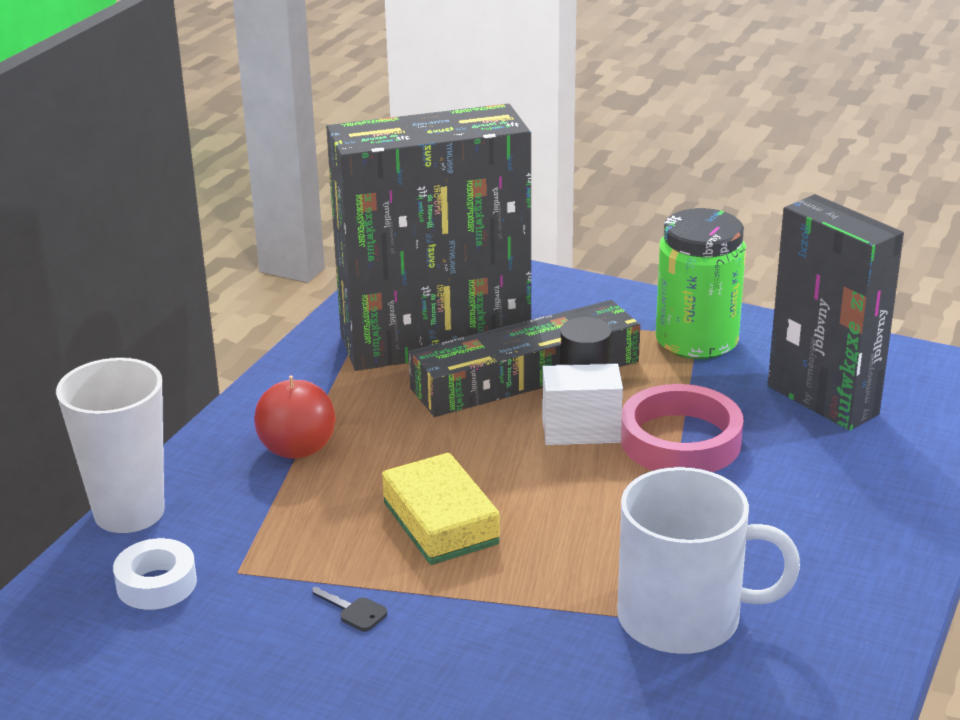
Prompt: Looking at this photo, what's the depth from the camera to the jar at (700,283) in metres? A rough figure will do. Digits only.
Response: 1.4

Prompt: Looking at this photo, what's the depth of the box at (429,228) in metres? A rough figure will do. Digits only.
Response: 1.4

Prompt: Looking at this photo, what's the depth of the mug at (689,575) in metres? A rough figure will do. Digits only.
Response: 1.1

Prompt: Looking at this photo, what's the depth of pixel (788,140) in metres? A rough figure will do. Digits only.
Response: 3.9

